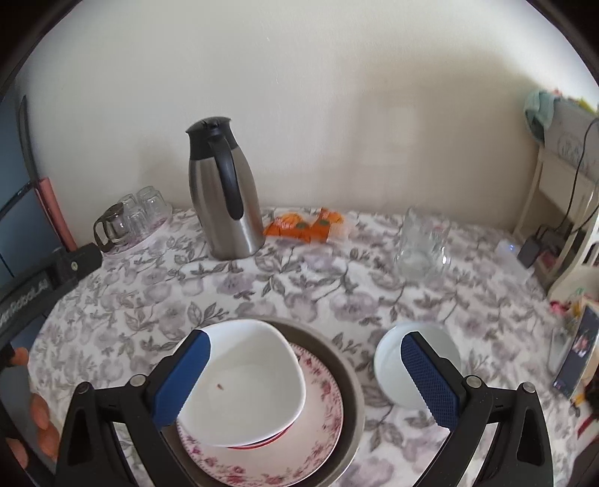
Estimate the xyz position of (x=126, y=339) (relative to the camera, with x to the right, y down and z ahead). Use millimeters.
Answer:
(-326, 139, 315)

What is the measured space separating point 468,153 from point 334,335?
534mm

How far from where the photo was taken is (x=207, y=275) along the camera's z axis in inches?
16.27

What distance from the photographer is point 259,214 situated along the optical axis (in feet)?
1.485

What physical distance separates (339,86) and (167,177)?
0.565 meters

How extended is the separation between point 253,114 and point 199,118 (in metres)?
0.158

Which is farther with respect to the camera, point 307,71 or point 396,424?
point 307,71

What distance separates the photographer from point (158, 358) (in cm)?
29.3

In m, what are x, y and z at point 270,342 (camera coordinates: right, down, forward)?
(-0.029, 0.070, 0.197)

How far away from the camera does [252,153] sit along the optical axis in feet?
1.737

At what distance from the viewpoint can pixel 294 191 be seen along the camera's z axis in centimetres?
58.6

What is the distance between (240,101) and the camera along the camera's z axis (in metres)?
0.437

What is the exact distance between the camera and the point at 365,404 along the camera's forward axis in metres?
0.240

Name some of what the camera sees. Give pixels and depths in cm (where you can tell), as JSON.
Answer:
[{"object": "steel thermos jug", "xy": [224, 195], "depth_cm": 31.7}, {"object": "glass pot", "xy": [116, 224]}, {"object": "clear glass jar", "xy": [423, 243]}, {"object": "grey metal tray", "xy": [347, 374], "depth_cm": 22.4}, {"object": "orange packet", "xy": [303, 224], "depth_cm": 46.5}, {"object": "small white bowl", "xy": [393, 359], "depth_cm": 26.3}]

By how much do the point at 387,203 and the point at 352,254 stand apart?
23.0 centimetres

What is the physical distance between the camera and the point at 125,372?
0.267 metres

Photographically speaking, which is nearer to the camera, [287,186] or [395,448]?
[395,448]

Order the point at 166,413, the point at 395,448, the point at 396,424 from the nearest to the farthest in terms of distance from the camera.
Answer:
the point at 166,413
the point at 395,448
the point at 396,424
